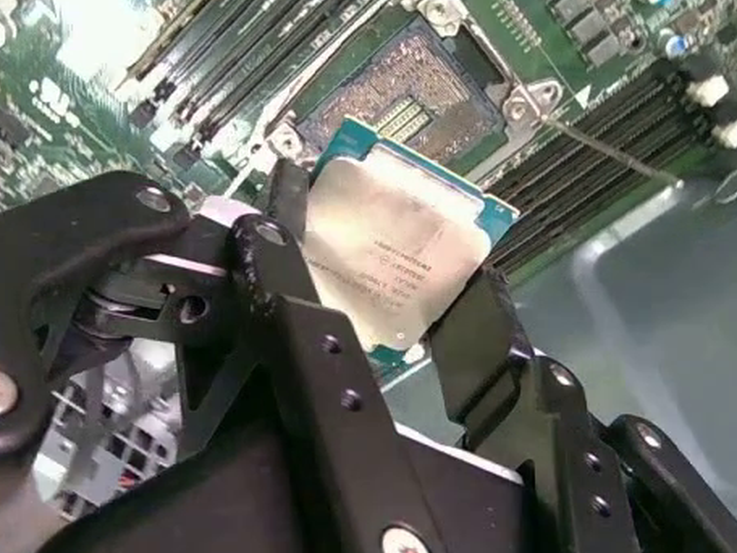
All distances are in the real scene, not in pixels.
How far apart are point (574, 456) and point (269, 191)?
7.8 centimetres

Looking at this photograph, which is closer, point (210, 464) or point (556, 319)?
point (210, 464)

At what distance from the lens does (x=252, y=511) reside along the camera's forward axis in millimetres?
65

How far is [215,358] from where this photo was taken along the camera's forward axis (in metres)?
0.108

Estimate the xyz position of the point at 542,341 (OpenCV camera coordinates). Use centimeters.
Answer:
(6.9, 2.6, 25.6)

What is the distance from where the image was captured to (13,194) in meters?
0.252

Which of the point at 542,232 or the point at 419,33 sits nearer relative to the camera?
the point at 419,33

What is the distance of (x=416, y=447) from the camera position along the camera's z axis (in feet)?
0.288

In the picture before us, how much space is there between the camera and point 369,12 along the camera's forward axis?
0.219m

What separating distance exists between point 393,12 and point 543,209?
0.099 m

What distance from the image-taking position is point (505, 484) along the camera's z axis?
0.091 metres

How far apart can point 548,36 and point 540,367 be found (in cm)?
15.1

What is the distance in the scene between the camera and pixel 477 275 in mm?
149

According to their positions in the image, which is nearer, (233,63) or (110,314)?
(110,314)

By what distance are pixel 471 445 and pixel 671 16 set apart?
0.182 metres

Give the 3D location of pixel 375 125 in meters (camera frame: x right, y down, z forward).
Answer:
(0.003, -0.056, 0.239)

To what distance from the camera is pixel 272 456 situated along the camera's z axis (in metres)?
0.073

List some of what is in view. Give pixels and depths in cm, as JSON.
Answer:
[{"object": "cpu", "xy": [393, 256], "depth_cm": 14.5}, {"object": "socket", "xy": [411, 96], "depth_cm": 23.5}]
